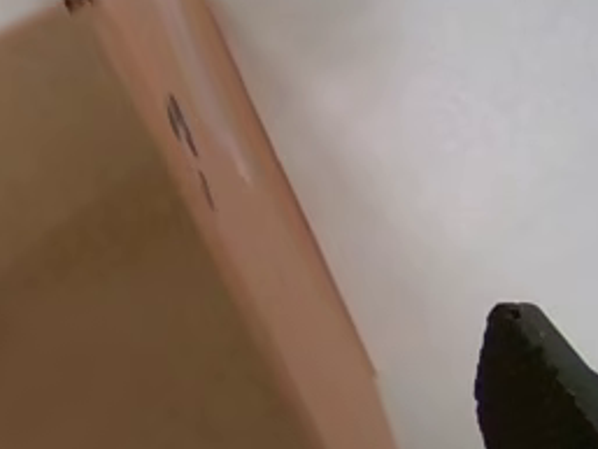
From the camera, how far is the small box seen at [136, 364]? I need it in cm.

~15.3 centimeters

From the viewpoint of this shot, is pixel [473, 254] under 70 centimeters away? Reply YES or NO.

YES

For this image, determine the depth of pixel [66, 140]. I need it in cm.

~14.2 centimeters

